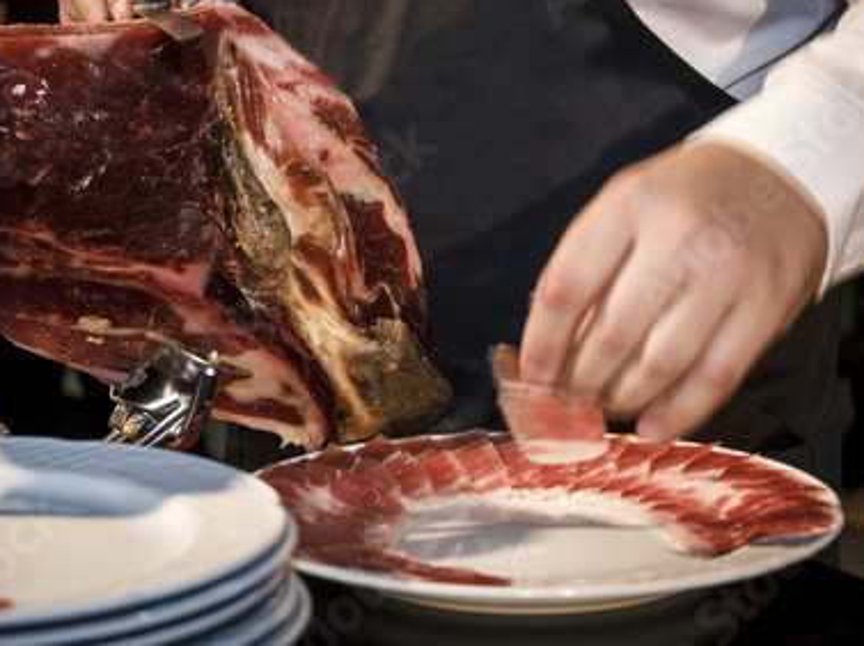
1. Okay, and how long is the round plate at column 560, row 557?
At its longest, the round plate at column 560, row 557 measures roughly 260 millimetres.
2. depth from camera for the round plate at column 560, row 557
The round plate at column 560, row 557 appears at a camera distance of 822 millimetres.
